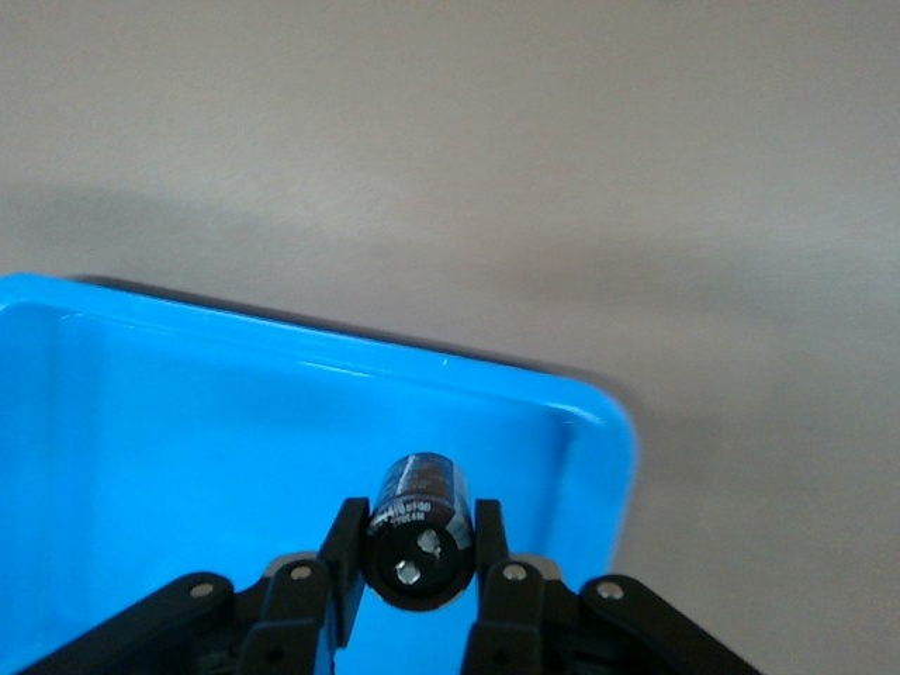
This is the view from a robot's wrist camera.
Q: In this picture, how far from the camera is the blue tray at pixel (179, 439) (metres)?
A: Approximately 0.299 metres.
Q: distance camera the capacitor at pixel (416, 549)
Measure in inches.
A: Approximately 5.5 inches.
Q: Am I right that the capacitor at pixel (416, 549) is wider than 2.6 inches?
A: No.
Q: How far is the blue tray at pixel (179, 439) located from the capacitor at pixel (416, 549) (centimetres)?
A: Approximately 21.3 centimetres.
